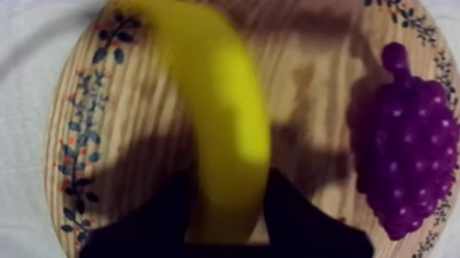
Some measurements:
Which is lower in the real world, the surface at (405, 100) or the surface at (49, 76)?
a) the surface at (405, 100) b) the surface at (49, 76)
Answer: b
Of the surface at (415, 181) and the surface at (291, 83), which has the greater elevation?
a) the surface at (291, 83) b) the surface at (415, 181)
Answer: b
